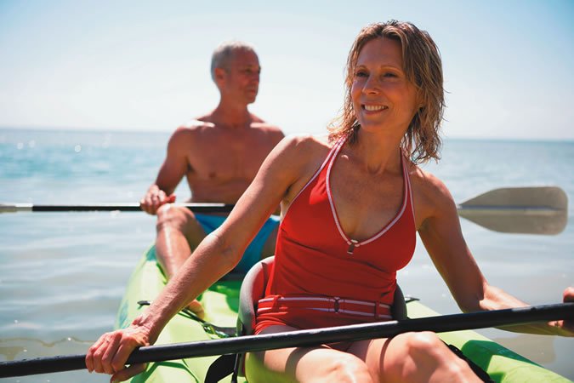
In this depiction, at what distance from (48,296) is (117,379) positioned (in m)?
3.75

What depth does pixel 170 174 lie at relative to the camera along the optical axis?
419 centimetres

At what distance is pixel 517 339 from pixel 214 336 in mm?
2578

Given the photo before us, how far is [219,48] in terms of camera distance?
175 inches

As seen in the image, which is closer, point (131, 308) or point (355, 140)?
point (355, 140)

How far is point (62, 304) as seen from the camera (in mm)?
4789

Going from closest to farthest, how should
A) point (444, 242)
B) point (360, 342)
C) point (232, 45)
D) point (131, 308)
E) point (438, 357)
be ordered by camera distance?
point (438, 357)
point (360, 342)
point (444, 242)
point (131, 308)
point (232, 45)

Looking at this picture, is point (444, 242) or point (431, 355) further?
point (444, 242)

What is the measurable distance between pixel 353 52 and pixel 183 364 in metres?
1.32

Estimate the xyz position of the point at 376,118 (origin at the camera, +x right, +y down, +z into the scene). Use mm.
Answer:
(311, -253, 1988)

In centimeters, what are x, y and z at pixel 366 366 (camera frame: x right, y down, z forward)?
(23, 50, 162)

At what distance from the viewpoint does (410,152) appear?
226 cm

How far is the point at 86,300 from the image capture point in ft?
16.0

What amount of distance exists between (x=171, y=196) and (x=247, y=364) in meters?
2.20

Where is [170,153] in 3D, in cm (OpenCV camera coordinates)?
(-86, -28, 422)

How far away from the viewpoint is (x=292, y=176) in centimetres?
199

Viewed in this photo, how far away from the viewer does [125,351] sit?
161 cm

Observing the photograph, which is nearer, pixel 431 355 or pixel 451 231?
pixel 431 355

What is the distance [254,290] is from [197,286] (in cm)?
34

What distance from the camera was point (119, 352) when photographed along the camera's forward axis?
5.24 feet

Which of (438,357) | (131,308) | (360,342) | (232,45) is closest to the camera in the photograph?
(438,357)

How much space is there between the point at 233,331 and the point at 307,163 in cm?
112

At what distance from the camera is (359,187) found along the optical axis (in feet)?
6.72
